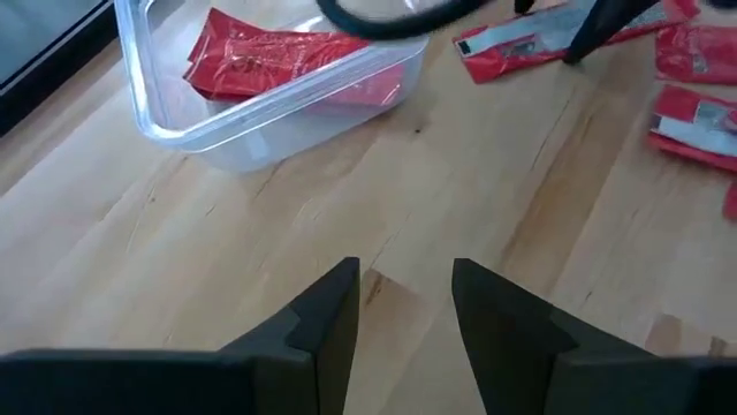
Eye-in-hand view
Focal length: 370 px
* **sideways alignment to the red packet at (694, 47) (centimeters; use signs: + is left):** -19.8
* **end effector to the red packet at (694, 47) axial (centimeters):** 16.4
* **Wrist camera up/down from the gripper's centerline toward the red packet at (694, 47):** up
